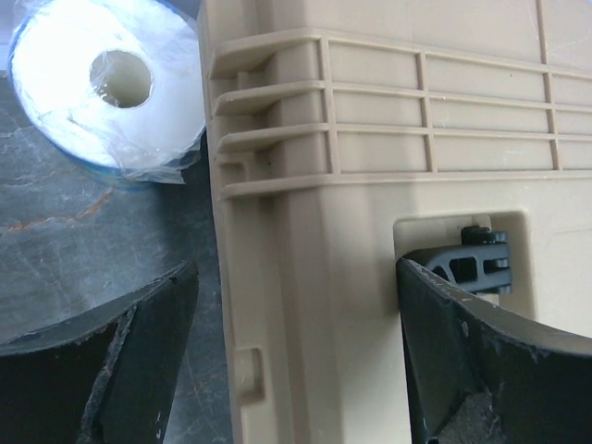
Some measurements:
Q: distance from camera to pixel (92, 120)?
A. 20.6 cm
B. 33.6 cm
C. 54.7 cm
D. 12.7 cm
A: A. 20.6 cm
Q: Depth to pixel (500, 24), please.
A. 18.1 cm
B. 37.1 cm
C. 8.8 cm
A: A. 18.1 cm
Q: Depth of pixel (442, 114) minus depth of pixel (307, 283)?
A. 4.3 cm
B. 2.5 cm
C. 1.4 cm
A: B. 2.5 cm
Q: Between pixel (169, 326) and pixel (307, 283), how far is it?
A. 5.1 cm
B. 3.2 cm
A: A. 5.1 cm
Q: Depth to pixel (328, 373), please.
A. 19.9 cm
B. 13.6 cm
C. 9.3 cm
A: B. 13.6 cm
